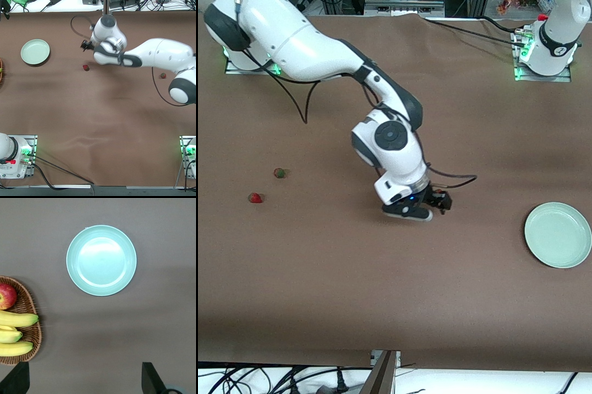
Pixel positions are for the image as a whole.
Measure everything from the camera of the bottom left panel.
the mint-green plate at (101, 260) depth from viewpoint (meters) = 0.550
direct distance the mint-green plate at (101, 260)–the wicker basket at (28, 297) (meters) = 0.240
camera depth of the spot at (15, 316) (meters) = 0.539
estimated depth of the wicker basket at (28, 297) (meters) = 0.555
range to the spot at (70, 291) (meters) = 0.574
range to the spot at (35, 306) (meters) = 0.587
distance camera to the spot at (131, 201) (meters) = 0.527
